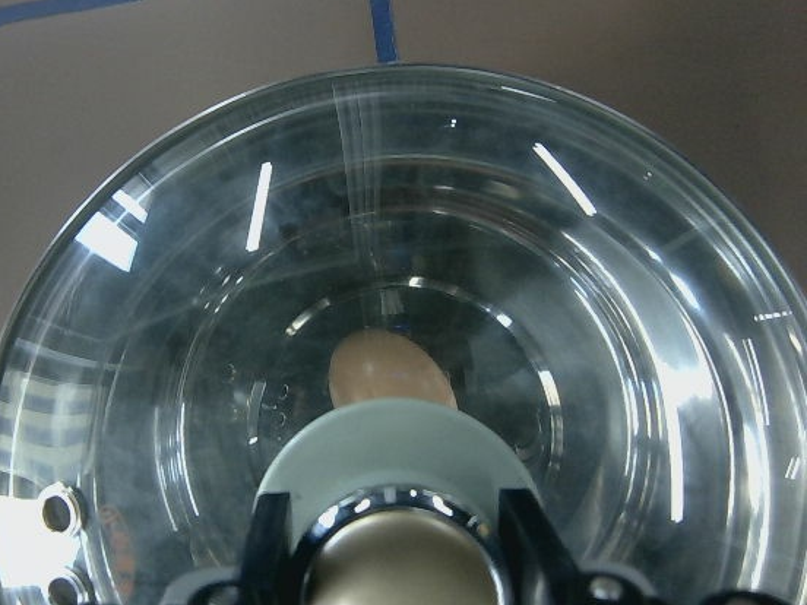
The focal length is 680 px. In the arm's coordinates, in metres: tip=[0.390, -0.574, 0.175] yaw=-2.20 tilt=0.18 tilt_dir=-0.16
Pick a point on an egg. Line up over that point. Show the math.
Egg: pixel (376, 363)
Going straight down, the gripper lands at: (393, 528)
Offset right in the image ~ -0.006 m
Offset up in the image ~ 0.032 m
Image right, in the arm's axes = (cos(yaw), sin(yaw)) = (cos(-2.20), sin(-2.20)) = (-0.589, -0.808)
Image up, in the arm's axes = (-sin(yaw), cos(yaw)) = (0.808, -0.589)
Move = offset right * image right + offset up * image up = -0.006 * (-0.589, -0.808) + 0.032 * (0.808, -0.589) = (0.029, -0.014) m
Target = tip + move = (0.390, -0.574) + (0.029, -0.014) = (0.419, -0.588) m
Length of the move = sqrt(0.029**2 + (-0.014)**2) = 0.032 m
Lined up already (within 0.02 m)? 0.032 >= 0.02, so no
